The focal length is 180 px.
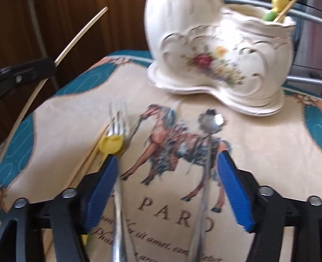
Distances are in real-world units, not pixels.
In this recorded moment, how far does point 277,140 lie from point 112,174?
171mm

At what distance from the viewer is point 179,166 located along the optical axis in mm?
167

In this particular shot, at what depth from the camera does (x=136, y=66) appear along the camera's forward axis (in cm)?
29.0

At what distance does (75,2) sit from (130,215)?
552 mm

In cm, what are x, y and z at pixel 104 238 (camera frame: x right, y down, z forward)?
(-4.6, 8.7, 12.4)

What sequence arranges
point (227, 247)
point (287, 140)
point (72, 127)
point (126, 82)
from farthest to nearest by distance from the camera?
point (126, 82) → point (72, 127) → point (287, 140) → point (227, 247)

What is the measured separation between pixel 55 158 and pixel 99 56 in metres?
0.446

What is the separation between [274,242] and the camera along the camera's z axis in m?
0.048

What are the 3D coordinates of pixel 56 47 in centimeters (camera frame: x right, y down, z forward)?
(-36.6, -27.5, 50.8)

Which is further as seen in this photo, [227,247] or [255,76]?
[255,76]

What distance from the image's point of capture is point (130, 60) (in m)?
0.303

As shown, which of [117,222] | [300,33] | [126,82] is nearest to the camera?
[117,222]

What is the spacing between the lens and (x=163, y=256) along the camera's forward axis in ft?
0.374

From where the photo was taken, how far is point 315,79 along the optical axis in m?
0.440

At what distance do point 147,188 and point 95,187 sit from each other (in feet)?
0.260

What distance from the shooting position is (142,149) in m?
0.183

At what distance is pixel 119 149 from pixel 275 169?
155 mm

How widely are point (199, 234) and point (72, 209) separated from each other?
3.83 inches

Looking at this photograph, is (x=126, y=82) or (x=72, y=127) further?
(x=126, y=82)

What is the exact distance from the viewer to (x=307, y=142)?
0.535 ft

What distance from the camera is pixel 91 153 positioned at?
7.18 inches

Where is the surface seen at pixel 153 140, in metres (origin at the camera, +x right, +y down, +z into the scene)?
(-0.008, 0.010, 0.190)

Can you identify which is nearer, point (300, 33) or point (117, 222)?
point (117, 222)
